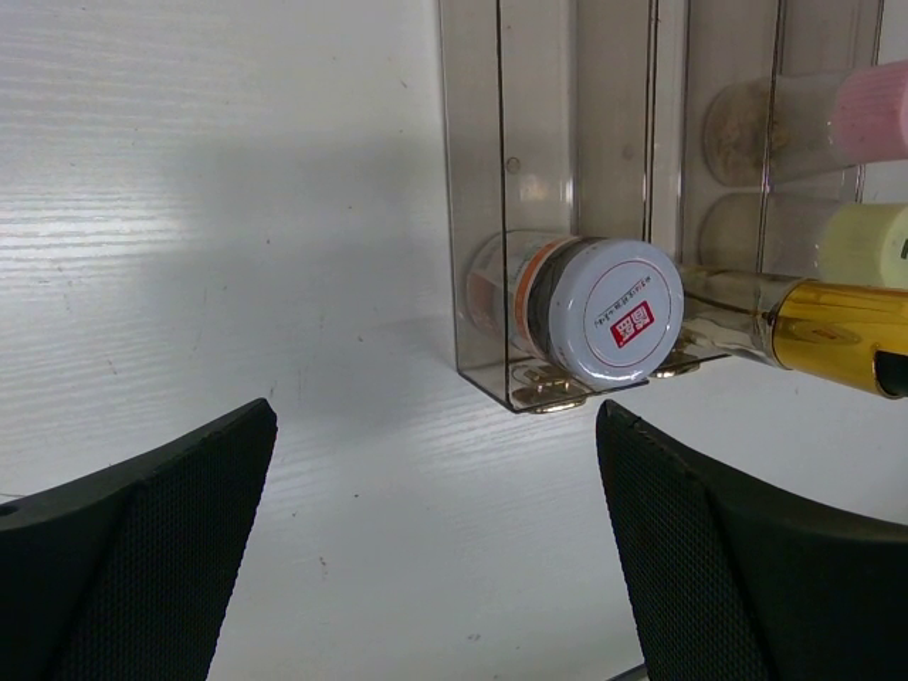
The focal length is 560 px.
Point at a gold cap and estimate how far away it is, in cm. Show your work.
Location: (830, 332)
Edges: (831, 380), (853, 287)
Size in pixels = √((853 - 831)² + (380 - 287)²) = 96 px
Physical size ≈ 3.8 cm
Distance from the camera = focal length · physical size / size in pixels = 560 · 3.8 / 96 = 22.2 cm
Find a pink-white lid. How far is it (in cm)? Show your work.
Location: (871, 102)
Edges: (869, 68), (869, 162)
Size in pixels = 162 - 68 = 94 px
Physical size ≈ 4.4 cm
Distance from the camera = focal length · physical size / size in pixels = 560 · 4.4 / 94 = 26.2 cm
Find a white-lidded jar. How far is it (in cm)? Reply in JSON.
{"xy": [590, 305], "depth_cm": 21.9}
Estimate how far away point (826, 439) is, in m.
0.461
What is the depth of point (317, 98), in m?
0.253
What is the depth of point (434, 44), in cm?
26.9
